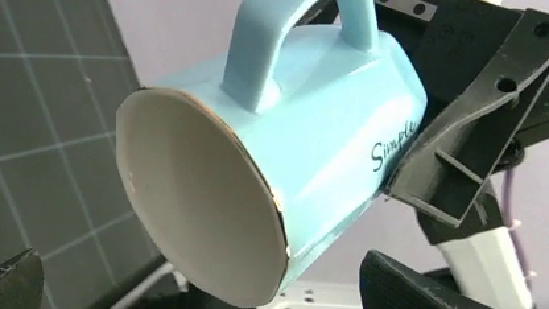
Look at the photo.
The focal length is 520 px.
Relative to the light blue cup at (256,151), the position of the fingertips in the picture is lower.
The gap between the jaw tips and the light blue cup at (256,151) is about 0.04 m.
